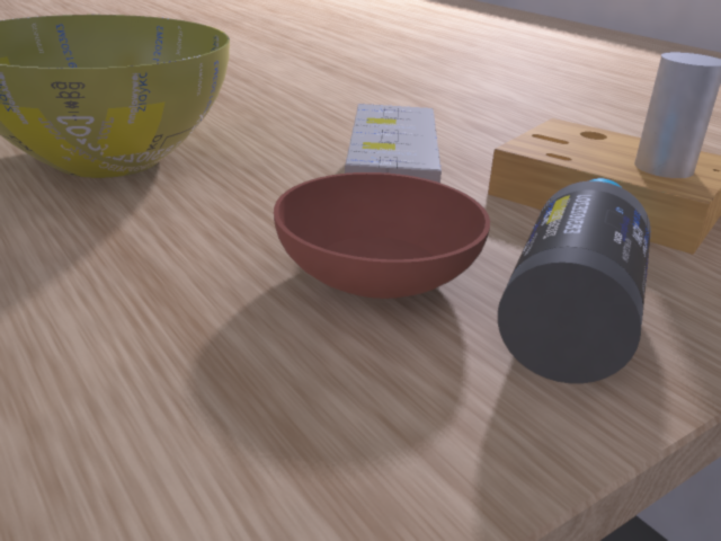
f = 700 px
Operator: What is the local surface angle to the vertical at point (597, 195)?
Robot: 88 deg
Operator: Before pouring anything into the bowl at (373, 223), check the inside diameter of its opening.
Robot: 104 mm
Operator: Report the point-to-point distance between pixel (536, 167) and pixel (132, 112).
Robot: 253 mm
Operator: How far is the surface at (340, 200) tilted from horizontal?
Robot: 63 deg
